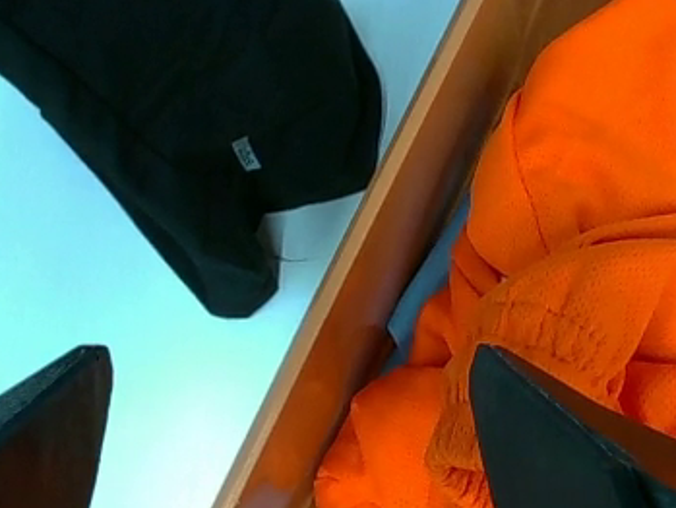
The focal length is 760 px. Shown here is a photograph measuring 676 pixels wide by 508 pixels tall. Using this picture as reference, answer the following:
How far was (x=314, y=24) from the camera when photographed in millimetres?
309

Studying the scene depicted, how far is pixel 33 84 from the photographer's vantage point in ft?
0.740

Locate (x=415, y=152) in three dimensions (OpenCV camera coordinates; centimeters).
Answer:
(2.5, -3.3, 25.0)

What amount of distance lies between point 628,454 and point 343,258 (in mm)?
155

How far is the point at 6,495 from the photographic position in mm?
96

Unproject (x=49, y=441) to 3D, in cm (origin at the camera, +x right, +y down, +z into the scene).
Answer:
(-4.4, 2.8, 11.2)

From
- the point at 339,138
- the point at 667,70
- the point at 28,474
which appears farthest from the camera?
the point at 339,138

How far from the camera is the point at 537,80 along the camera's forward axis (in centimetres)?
26.1

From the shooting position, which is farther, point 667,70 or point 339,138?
point 339,138

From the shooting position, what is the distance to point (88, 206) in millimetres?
448

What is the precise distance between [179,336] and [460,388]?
266 mm

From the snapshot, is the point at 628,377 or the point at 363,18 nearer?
the point at 628,377

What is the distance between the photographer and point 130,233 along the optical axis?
0.440 meters

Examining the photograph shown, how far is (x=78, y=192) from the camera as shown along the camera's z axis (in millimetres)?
451

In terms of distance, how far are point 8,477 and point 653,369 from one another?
0.172 m

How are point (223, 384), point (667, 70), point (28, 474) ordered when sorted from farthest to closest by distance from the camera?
point (223, 384)
point (667, 70)
point (28, 474)

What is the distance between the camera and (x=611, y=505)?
8.7 cm

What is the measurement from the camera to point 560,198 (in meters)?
0.239

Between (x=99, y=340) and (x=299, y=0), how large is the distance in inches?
9.33

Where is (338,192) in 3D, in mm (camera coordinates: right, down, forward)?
(-1, -33, 412)

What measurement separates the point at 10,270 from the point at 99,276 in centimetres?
6.1

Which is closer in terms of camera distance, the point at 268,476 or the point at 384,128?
the point at 268,476

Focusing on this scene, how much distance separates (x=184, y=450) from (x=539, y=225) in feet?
0.842
